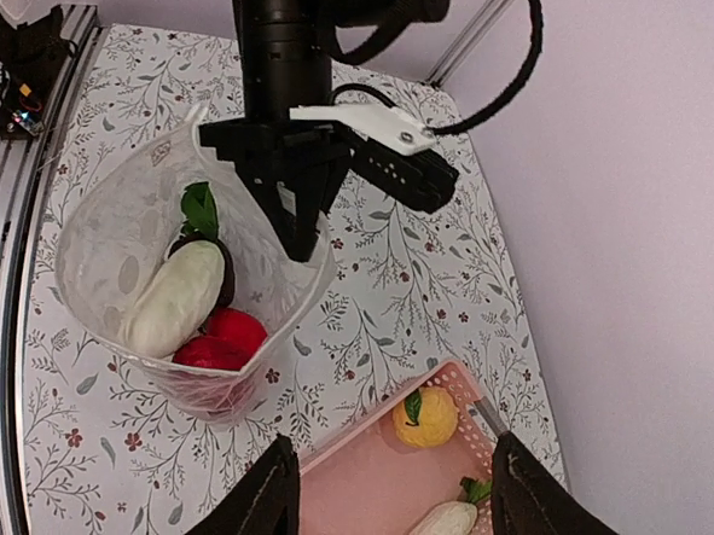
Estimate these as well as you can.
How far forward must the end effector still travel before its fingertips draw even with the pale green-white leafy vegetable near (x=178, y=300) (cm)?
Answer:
18.3 cm
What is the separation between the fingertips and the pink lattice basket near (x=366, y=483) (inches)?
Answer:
15.0 in
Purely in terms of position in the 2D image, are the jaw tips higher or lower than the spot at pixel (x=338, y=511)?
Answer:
higher
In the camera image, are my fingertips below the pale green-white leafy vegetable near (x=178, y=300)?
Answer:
yes
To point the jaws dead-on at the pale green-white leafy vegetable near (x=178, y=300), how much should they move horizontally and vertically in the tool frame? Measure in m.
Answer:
0.165 m left and 0.078 m down
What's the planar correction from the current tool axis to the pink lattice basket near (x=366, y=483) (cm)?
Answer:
2.5 cm left and 32.9 cm down
